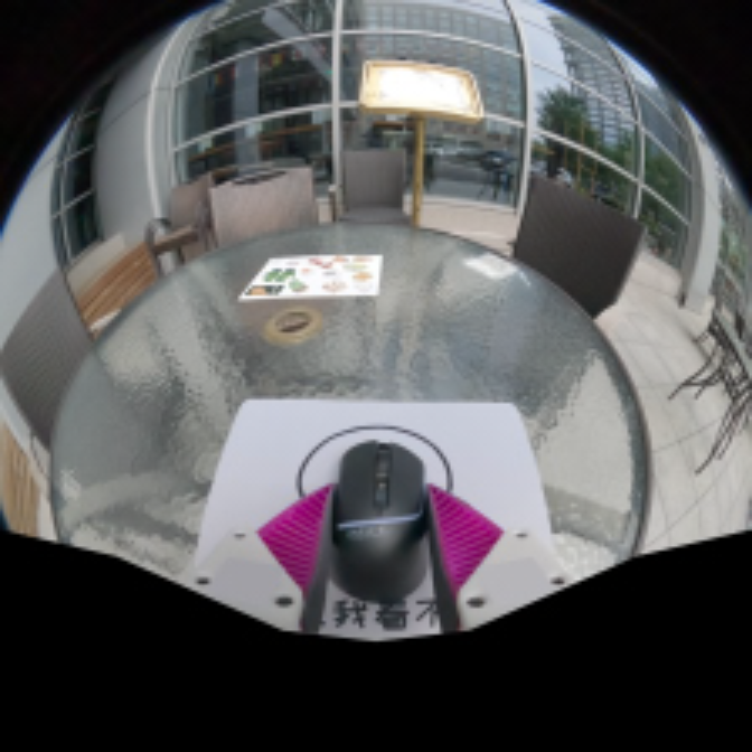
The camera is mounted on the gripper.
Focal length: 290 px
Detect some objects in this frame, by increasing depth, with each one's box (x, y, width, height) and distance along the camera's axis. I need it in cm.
white paper sheet: [195, 400, 359, 241], 22.9 cm
colorful printed menu: [238, 255, 145, 47], 46.0 cm
gray wicker chair: [514, 175, 131, 141], 77.0 cm
gray wicker chair: [208, 168, 111, 80], 107.3 cm
gray wicker chair: [144, 175, 71, 100], 194.3 cm
gray wicker chair: [339, 151, 71, 74], 199.6 cm

